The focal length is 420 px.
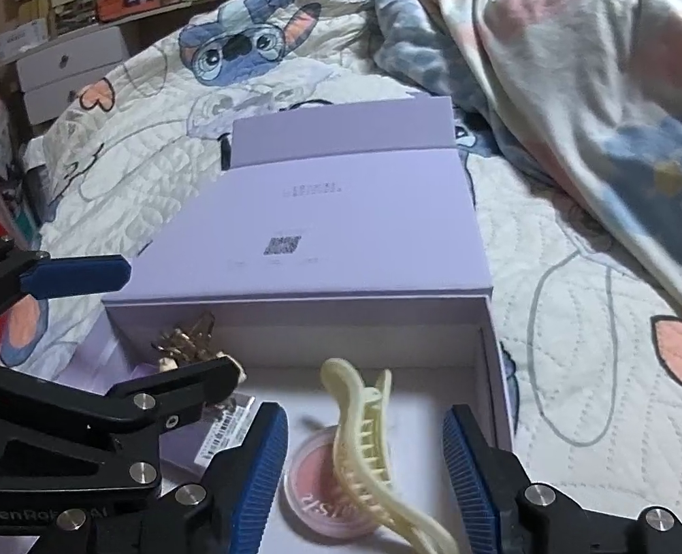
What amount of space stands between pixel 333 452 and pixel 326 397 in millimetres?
48

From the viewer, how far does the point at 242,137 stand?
40.9 centimetres

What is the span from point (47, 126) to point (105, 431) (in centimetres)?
156.1

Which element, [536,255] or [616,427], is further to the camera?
[536,255]

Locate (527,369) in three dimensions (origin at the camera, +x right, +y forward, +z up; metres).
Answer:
(0.100, 0.206, -0.049)

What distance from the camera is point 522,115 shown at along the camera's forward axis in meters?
0.370

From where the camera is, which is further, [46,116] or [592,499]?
[46,116]

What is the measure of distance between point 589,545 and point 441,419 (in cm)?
14.5

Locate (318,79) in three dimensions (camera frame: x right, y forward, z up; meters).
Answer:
(-0.035, 0.560, 0.285)

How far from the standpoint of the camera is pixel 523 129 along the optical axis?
370 millimetres

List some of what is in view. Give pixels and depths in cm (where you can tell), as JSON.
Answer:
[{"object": "open lilac box", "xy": [465, 335], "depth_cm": 19.9}, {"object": "round pink compact", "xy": [312, 491], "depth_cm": 17.3}, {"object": "gold wire hair clip", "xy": [184, 346]}]

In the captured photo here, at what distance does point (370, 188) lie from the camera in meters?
0.296

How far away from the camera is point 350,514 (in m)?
0.161

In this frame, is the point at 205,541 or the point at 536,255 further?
the point at 536,255

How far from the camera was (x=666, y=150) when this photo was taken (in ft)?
0.771

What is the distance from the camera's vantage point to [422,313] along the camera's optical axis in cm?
19.5

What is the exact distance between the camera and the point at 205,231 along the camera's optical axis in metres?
0.279

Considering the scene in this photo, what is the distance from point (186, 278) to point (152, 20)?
1.484 metres
